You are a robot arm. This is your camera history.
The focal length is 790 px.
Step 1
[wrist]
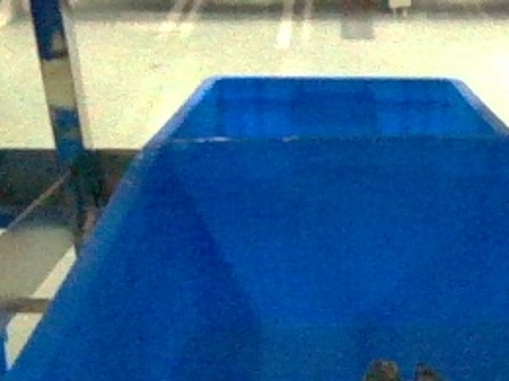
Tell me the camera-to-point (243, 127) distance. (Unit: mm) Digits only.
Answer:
1037
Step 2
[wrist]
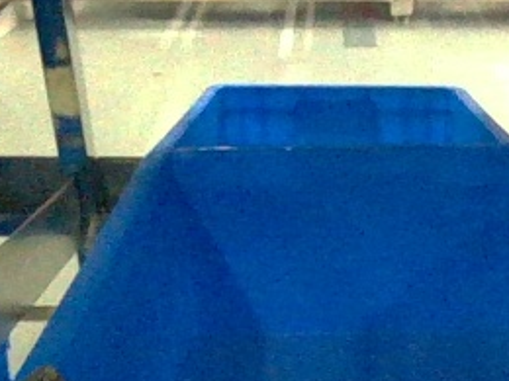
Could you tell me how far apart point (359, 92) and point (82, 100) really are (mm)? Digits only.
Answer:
361
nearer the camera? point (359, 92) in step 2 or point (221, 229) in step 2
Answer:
point (221, 229) in step 2
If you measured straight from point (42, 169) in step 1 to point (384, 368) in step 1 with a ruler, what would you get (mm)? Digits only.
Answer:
974
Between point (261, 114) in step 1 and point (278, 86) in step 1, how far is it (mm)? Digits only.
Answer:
43
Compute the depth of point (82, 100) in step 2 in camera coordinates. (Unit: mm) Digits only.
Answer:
1060
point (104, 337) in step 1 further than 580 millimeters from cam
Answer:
No.
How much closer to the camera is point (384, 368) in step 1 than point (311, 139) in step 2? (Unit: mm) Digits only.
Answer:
950
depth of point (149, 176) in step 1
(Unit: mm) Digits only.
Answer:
561
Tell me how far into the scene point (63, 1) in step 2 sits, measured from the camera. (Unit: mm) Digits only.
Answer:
980
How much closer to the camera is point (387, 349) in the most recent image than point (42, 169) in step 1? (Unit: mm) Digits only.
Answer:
407
